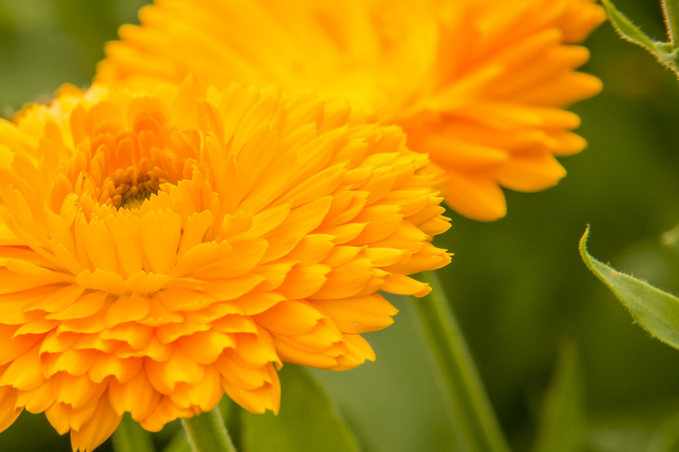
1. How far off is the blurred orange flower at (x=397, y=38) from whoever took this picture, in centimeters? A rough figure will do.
Around 17 cm.
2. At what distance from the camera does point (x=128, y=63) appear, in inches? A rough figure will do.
Around 6 in.
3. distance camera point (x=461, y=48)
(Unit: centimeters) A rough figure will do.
Around 15 cm.
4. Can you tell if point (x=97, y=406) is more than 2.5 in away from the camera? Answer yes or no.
Yes.
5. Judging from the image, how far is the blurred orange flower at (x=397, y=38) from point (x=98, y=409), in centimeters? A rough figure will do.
Around 7 cm.
